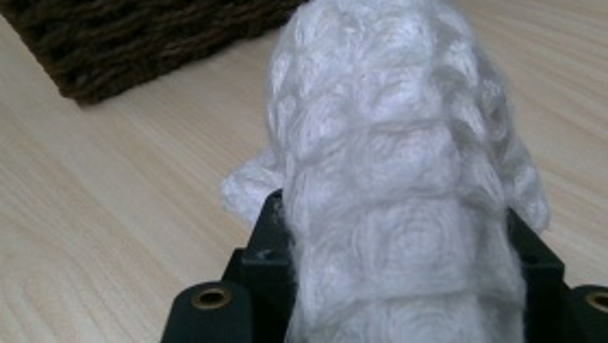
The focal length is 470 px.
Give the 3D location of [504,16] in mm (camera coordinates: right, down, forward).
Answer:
(97, -75, 224)

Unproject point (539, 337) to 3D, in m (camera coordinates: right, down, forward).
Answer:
(0.037, 0.026, 0.071)

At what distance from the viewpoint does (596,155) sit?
16.9 cm

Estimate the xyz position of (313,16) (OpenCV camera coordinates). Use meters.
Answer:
(0.002, -0.030, 0.092)

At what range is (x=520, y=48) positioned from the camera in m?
0.209

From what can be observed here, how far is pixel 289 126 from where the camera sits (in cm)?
8.9

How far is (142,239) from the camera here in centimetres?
17.7

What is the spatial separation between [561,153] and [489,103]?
108 mm

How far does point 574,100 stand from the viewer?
0.612 feet

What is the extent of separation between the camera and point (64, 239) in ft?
0.599

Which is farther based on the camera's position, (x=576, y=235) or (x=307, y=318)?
(x=576, y=235)

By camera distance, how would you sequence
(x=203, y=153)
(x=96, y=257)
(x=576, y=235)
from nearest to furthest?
(x=576, y=235)
(x=96, y=257)
(x=203, y=153)

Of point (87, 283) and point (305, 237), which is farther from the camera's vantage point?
point (87, 283)

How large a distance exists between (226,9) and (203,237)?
10.8 cm

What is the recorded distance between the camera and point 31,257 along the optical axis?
18.0 cm

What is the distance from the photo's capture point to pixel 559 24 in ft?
0.705

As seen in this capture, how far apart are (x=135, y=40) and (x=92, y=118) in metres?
0.041

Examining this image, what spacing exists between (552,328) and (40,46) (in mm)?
205

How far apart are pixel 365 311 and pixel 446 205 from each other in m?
0.019

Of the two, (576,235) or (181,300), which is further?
(576,235)

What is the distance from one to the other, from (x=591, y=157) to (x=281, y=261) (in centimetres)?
14.5

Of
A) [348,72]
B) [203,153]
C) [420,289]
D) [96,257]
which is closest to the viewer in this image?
[420,289]

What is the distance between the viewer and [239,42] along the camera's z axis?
9.39 inches
